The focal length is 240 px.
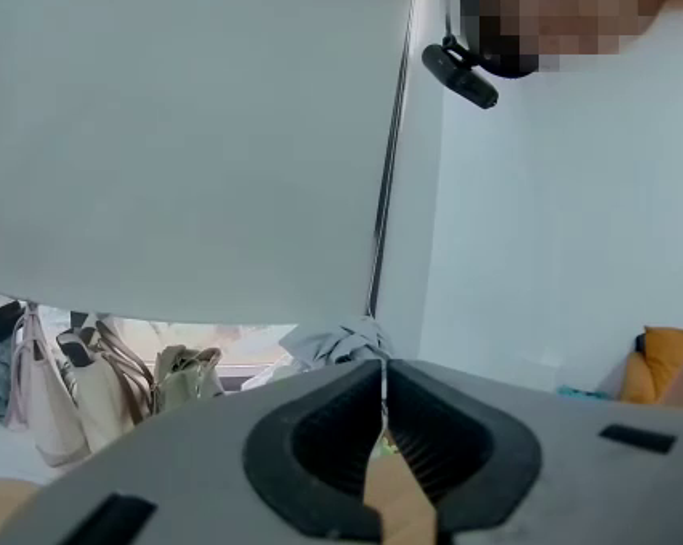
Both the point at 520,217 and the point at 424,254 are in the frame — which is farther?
the point at 520,217

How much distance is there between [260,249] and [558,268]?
156.2 cm

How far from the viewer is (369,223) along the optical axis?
89.4 cm

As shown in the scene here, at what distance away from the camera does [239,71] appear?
0.577 meters

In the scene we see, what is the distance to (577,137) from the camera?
93.7 centimetres

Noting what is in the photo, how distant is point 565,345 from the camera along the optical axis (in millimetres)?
951

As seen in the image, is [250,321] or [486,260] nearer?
[250,321]

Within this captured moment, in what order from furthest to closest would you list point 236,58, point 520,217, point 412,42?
point 520,217, point 412,42, point 236,58

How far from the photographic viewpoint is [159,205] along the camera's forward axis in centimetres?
56.1

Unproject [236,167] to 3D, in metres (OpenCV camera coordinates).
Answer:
(-0.311, -0.293, 0.640)

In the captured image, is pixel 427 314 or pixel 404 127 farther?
pixel 404 127

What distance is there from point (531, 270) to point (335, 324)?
1.085 m

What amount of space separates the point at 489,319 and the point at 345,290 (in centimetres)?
69.3

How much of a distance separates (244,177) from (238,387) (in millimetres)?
631

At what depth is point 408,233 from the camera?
0.822m

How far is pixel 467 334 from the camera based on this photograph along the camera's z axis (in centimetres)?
89.5

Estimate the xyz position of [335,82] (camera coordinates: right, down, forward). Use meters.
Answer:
(-0.043, -0.695, 0.730)

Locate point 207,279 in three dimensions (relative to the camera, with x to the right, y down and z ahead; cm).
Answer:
(-37.5, 2.7, 65.4)

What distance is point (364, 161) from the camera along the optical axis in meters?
0.843

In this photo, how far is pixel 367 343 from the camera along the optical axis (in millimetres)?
657

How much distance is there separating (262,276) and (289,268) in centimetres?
8.8

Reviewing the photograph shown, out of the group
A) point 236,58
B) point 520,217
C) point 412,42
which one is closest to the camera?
point 236,58

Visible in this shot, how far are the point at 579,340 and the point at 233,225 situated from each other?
1.648 meters
